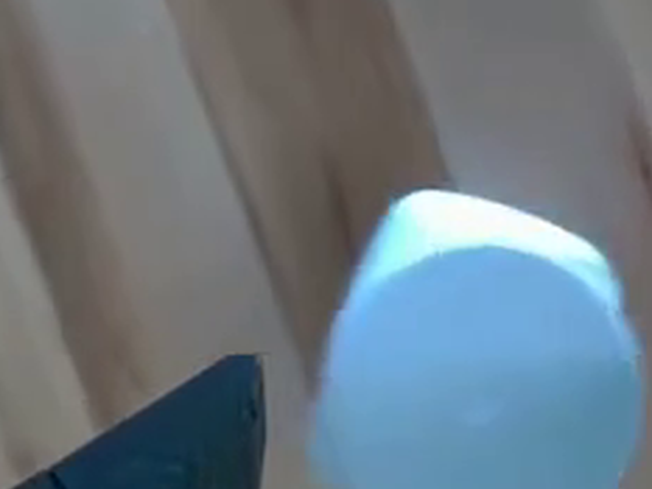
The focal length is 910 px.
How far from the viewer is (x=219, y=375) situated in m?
0.098

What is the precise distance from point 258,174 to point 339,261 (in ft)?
0.082

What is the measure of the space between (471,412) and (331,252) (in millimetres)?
87

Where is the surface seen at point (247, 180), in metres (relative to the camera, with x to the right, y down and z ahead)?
(-0.016, -0.014, 0.193)

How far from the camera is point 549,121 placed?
19.1 cm

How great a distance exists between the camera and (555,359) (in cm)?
10.9

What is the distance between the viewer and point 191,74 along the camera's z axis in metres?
0.193

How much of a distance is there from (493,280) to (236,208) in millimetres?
93

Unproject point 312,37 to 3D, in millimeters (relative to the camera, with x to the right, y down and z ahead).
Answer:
(-2, -44, 192)

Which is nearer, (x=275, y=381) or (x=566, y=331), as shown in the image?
(x=566, y=331)

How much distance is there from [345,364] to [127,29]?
0.112 meters

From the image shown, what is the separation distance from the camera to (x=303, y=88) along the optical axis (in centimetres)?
19.2

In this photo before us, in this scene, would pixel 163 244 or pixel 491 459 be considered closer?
pixel 491 459

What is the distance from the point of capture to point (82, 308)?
0.636ft

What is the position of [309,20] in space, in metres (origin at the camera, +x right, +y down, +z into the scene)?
(-0.003, -0.047, 0.192)

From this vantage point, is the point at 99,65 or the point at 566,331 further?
the point at 99,65

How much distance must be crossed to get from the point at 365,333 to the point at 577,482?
32 mm

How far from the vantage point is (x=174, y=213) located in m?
0.193

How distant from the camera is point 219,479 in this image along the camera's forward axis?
8.6cm

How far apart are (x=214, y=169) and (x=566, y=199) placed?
0.075m

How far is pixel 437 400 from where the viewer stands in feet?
0.358
